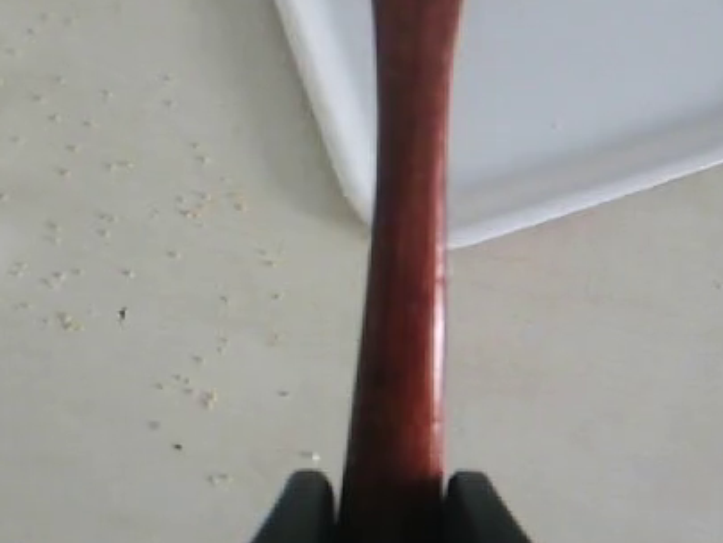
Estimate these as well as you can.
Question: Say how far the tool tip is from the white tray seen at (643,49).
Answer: The fingertips are 256 millimeters from the white tray seen at (643,49).

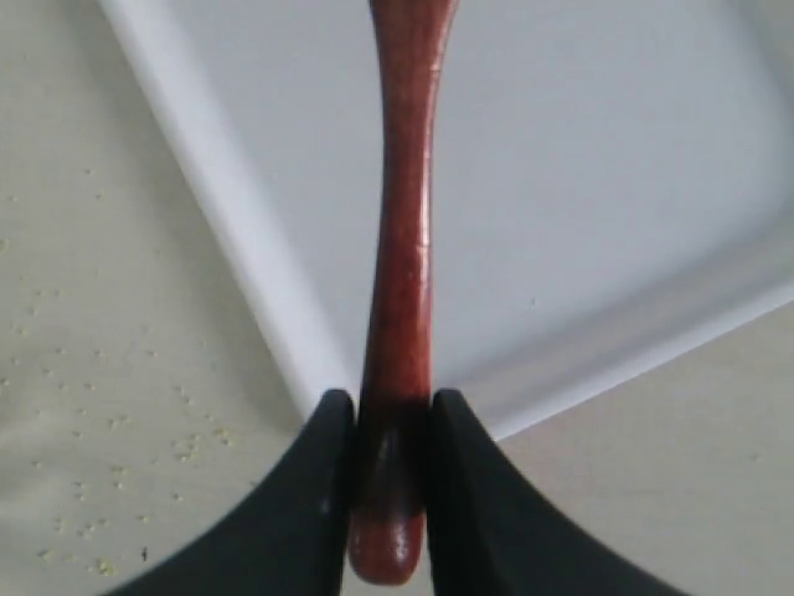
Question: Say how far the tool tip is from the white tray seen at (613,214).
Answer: The fingertips are 111 millimeters from the white tray seen at (613,214).

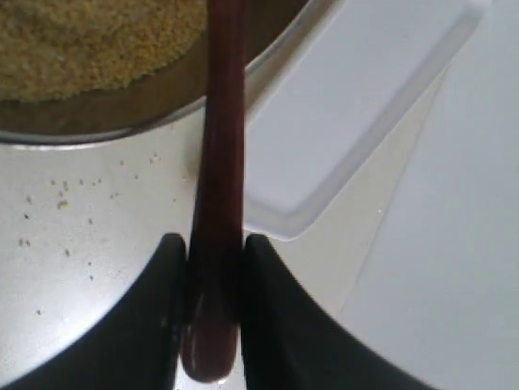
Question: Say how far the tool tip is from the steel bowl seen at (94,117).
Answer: The fingertips are 49 millimeters from the steel bowl seen at (94,117).

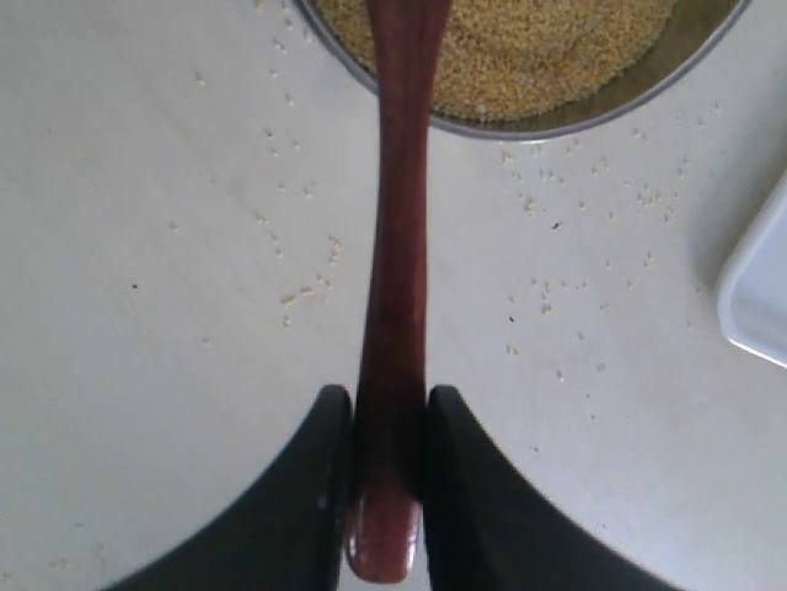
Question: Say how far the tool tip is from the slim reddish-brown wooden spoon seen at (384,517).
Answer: The fingertips are 19 millimeters from the slim reddish-brown wooden spoon seen at (384,517).

